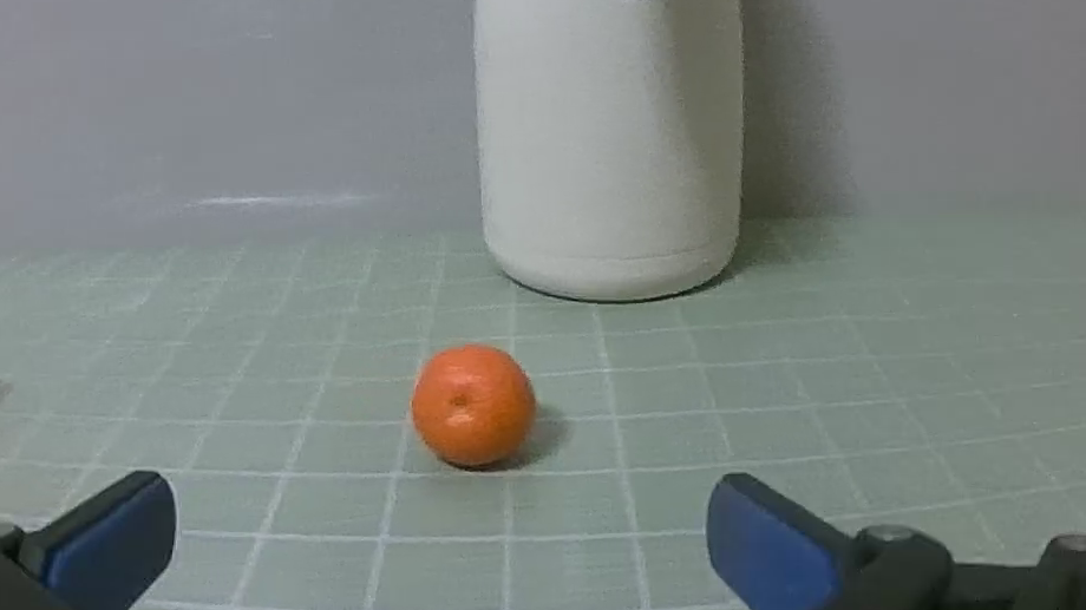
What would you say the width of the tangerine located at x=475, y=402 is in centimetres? 3.7 centimetres
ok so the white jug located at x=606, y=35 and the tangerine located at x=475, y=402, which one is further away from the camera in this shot the white jug
